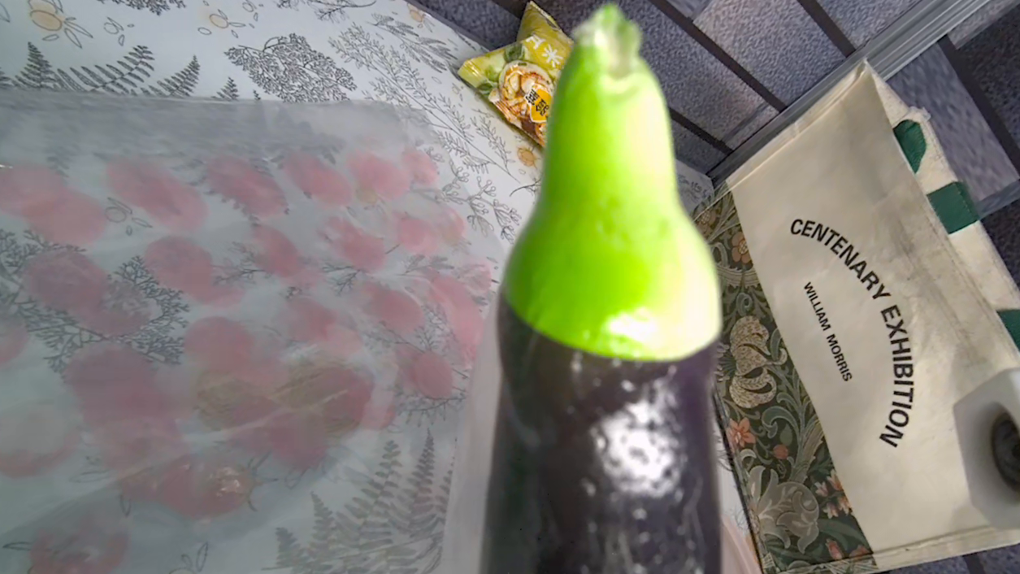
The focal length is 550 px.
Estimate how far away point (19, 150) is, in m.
0.23
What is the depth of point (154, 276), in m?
0.24
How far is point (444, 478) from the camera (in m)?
0.30
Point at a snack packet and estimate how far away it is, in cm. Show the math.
Position in the image: (517, 71)
Edges: (499, 109), (567, 36)
Apparent size = sqrt((567 - 499)**2 + (109 - 36)**2) = 100 px
Real size ~ 8.7 cm
Depth = focal length * real size / apparent size = 550 * 8.7 / 100 = 47.9 cm
